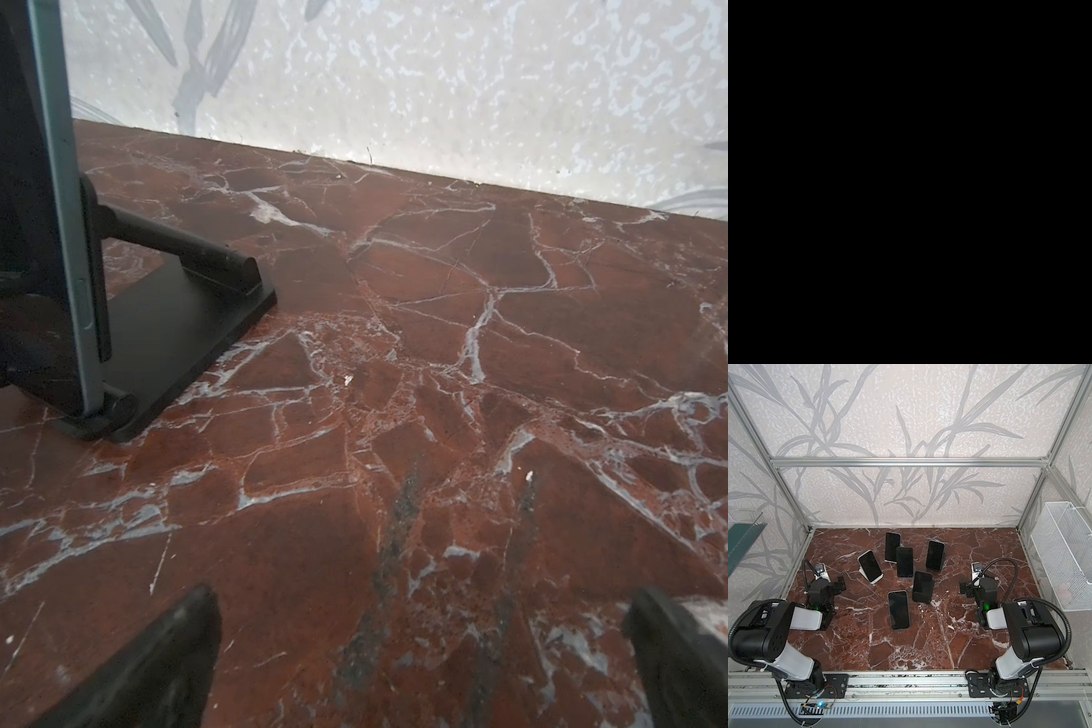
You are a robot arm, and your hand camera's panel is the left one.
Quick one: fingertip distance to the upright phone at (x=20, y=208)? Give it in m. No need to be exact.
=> 0.17
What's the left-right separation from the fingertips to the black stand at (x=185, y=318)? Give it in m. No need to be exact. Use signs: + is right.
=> -0.12
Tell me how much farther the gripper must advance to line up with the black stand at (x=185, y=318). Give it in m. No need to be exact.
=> 0.15
